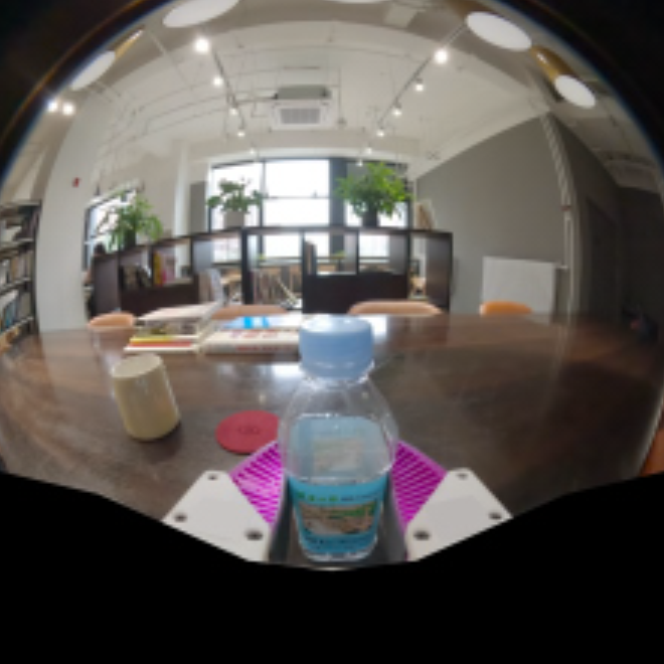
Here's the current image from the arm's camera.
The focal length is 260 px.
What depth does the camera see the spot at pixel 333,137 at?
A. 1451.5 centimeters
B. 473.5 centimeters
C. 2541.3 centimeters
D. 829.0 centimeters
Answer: B
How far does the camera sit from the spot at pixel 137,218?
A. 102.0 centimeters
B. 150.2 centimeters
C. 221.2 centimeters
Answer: B
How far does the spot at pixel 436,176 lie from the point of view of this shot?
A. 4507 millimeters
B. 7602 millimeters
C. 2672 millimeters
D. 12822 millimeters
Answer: A
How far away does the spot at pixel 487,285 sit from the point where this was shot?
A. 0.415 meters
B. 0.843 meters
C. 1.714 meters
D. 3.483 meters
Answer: D
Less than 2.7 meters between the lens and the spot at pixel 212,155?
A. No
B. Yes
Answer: A
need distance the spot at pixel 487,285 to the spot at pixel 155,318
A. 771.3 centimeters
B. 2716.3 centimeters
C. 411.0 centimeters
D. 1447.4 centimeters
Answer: C
